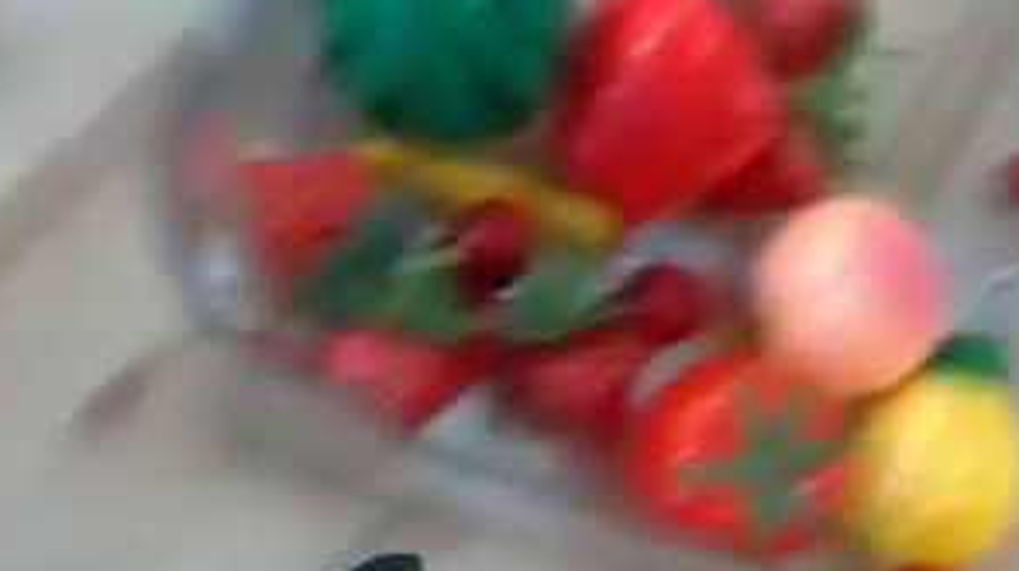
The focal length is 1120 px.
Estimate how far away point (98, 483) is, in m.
0.242
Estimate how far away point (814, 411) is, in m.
0.268
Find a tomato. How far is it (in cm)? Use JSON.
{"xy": [734, 455], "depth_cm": 25.6}
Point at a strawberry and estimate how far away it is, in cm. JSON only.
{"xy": [404, 376], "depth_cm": 24.8}
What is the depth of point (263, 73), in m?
0.278
